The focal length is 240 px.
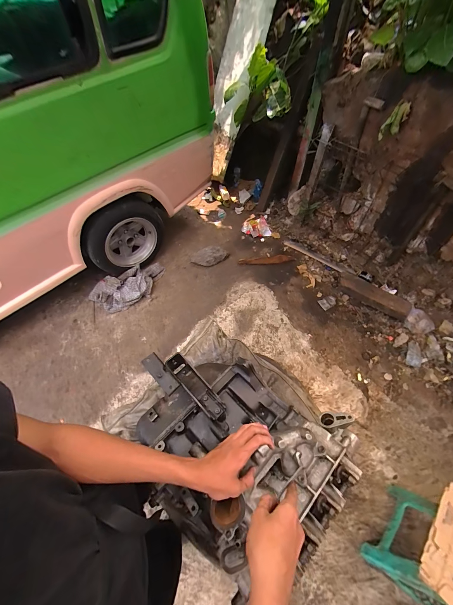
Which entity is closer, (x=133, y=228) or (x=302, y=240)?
(x=133, y=228)

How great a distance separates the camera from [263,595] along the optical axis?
10.19 inches

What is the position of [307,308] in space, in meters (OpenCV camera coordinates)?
(0.539, 0.037, 1.590)

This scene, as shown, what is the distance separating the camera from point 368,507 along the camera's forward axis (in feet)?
3.552

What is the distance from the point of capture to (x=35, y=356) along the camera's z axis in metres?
1.384

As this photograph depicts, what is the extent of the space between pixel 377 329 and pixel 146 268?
62.23 inches

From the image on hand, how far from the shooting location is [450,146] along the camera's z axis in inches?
39.96

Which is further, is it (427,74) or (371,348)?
(371,348)

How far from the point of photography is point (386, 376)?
134.2 cm

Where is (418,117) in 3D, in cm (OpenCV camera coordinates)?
(83.1, -80.2, 103.8)

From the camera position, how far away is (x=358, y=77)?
111.4 centimetres

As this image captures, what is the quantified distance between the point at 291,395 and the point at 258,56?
2.011 metres

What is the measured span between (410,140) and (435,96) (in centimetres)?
17.3

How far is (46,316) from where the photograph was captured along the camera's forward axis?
150.6 cm

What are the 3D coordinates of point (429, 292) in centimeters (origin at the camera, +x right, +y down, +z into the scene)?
(122.5, -6.2, 144.4)

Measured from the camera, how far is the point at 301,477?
48.2 centimetres

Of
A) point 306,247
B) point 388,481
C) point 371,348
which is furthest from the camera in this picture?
point 306,247

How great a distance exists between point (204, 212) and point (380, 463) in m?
1.997

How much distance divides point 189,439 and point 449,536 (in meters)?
0.813

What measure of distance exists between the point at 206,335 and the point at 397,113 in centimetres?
127.1

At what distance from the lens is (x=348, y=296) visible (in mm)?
1569

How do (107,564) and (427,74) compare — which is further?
(427,74)

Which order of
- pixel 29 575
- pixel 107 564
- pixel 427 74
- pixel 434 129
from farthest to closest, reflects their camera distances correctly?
pixel 434 129 → pixel 427 74 → pixel 107 564 → pixel 29 575
